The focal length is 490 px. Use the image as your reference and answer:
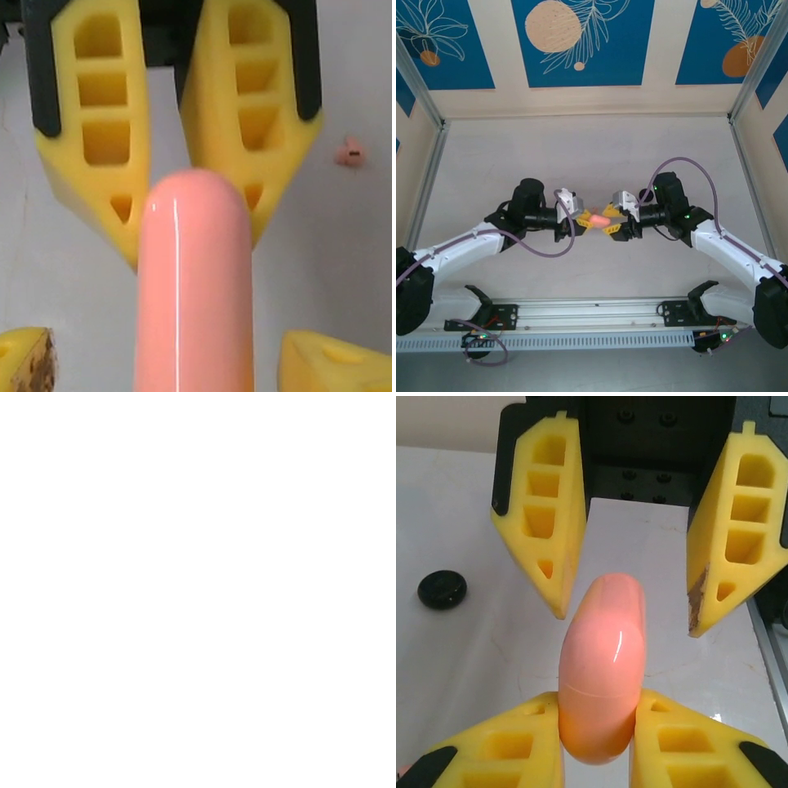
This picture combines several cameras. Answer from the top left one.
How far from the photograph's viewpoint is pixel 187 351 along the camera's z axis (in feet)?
0.26

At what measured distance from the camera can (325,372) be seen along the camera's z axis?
0.08m

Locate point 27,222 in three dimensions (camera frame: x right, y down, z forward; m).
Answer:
(-0.119, 0.019, 0.339)

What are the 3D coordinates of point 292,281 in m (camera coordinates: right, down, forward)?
(0.060, 0.053, 0.316)

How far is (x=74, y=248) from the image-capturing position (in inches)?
12.84

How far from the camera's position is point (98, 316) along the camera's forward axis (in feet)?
0.97

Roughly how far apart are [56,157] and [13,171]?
288 millimetres

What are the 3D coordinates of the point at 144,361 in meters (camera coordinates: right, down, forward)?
(-0.009, 0.027, 0.081)

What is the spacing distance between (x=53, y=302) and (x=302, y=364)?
0.24 metres

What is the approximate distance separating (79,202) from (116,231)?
1.1 cm

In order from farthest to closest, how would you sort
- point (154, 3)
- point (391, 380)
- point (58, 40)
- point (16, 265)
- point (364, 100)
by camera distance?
point (364, 100) → point (16, 265) → point (154, 3) → point (58, 40) → point (391, 380)

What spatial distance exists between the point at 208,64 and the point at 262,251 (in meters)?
0.23

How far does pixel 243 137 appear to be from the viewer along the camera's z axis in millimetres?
119

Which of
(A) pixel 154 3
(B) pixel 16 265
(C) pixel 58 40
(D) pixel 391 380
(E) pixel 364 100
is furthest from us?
(E) pixel 364 100

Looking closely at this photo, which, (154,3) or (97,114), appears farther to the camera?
(154,3)

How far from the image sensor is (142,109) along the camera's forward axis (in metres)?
0.11

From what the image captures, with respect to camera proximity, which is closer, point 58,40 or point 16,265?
point 58,40

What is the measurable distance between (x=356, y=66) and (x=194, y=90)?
38.4 centimetres

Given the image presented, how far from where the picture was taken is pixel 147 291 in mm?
85

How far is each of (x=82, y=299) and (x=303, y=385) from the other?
0.24m

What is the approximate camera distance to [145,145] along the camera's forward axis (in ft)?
0.35

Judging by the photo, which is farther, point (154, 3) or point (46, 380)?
point (154, 3)

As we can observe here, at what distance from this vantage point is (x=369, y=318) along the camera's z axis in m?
0.30
